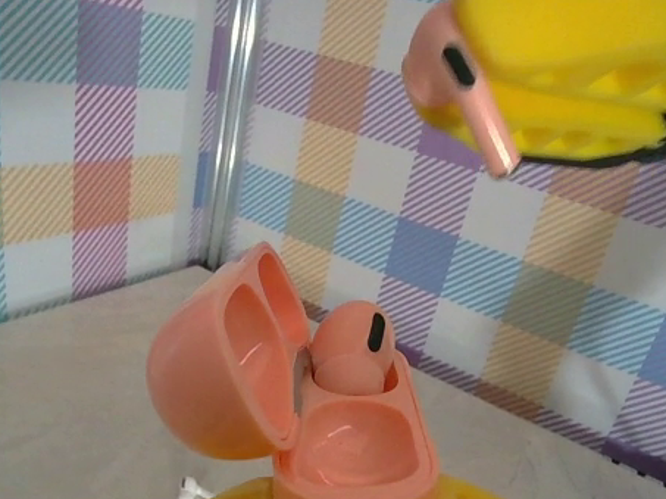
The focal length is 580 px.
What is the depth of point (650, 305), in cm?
67.1
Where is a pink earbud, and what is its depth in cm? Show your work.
Location: (352, 345)
Endpoints: (310, 348), (394, 348)
Size in the image = 394 - 310 = 84 px
Physical size ~ 1.5 cm
Distance = focal length * physical size / size in the image = 580 * 1.5 / 84 = 10.4 cm
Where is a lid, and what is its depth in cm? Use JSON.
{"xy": [228, 356], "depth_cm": 6.2}
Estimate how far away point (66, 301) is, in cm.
73.5
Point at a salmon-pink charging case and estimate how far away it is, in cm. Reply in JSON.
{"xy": [234, 389], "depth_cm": 6.3}
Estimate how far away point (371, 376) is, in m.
0.097
